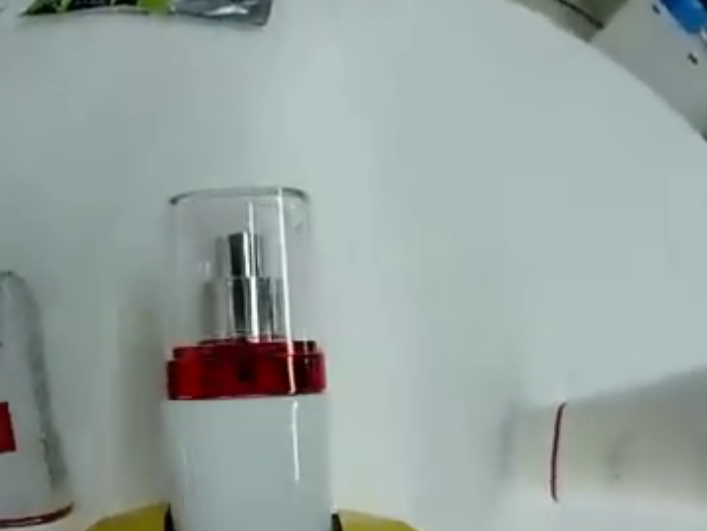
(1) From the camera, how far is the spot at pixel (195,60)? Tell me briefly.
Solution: It's roughly 188 millimeters from the lens.
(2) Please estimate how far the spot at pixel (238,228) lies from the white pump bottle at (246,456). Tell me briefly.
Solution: Around 53 millimeters, point to point.
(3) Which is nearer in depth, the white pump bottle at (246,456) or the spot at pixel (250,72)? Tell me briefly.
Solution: I'd say the white pump bottle at (246,456).
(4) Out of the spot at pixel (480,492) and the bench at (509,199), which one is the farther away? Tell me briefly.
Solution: The bench at (509,199) lies farther out.
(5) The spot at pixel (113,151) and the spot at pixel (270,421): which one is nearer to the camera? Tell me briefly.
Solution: the spot at pixel (270,421)
